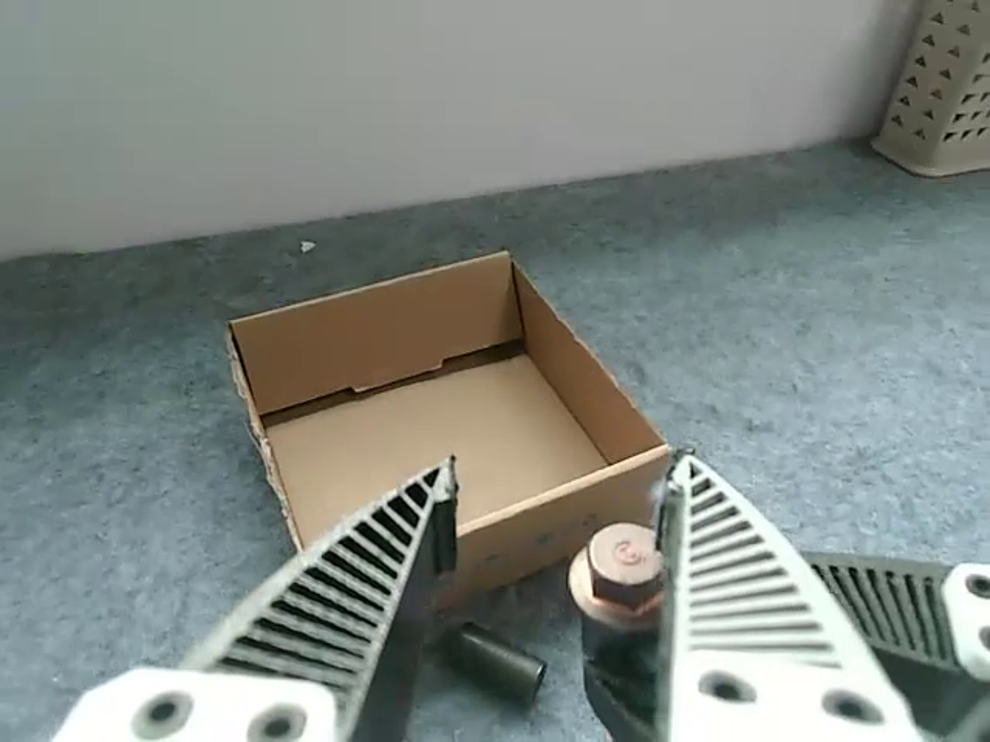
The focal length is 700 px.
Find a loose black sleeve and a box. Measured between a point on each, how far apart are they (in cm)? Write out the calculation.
Loose black sleeve: pixel (498, 660), depth: about 25.8 cm
Box: pixel (604, 487), depth: about 27.8 cm
Offset across the image: about 7.3 cm
Depth offset = 27.8 - 25.8 = 2.0 cm
Straight-line distance = sqrt(offset across the image^2 + depth offset^2) = sqrt(7.3^2 + 2.0^2) = 7.6 cm
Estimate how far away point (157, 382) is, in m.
0.37
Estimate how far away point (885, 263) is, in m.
0.48
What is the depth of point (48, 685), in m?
0.26
